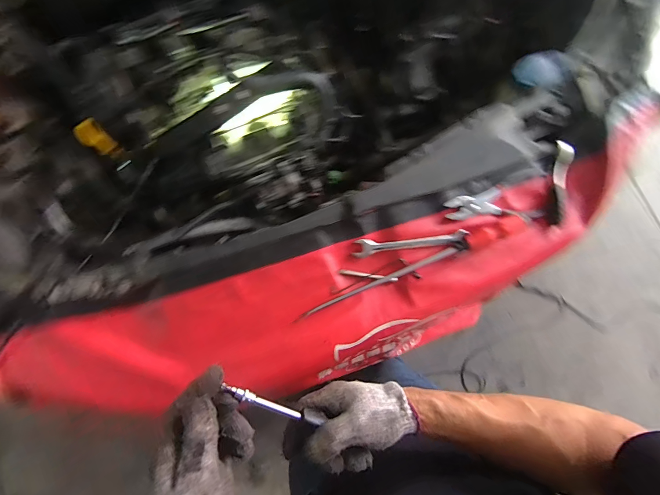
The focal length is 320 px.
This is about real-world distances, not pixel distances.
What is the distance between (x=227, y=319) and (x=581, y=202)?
682 mm

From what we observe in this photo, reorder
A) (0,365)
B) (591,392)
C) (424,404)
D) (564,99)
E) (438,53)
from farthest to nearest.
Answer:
(591,392) → (438,53) → (564,99) → (0,365) → (424,404)

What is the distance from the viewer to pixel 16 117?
768 millimetres

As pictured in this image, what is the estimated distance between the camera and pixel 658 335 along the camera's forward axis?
1.556m

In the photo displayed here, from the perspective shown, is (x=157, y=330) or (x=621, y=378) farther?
(x=621, y=378)

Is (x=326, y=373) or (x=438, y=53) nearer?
(x=326, y=373)

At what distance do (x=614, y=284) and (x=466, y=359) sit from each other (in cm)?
84.1

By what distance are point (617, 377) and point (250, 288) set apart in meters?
1.843

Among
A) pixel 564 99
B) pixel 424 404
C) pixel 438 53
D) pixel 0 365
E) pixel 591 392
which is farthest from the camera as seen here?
pixel 591 392

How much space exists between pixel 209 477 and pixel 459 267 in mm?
476

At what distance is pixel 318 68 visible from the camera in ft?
2.328

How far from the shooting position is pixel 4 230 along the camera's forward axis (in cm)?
63.1

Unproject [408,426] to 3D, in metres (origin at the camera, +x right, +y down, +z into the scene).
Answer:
(0.083, 0.191, 0.345)

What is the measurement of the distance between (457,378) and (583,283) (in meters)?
0.792

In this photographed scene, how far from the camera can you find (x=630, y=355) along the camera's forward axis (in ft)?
5.065

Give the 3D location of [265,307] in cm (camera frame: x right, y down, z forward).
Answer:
(-11.0, 10.2, 55.4)

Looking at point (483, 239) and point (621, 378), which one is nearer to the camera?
point (483, 239)

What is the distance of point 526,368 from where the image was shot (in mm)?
1494

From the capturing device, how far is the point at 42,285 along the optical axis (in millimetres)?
561

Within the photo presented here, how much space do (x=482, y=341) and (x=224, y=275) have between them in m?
1.313

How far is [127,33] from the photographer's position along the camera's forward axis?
641 mm

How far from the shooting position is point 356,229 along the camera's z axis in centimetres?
55.7

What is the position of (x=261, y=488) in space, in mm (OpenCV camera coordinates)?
(-278, 973, 1313)
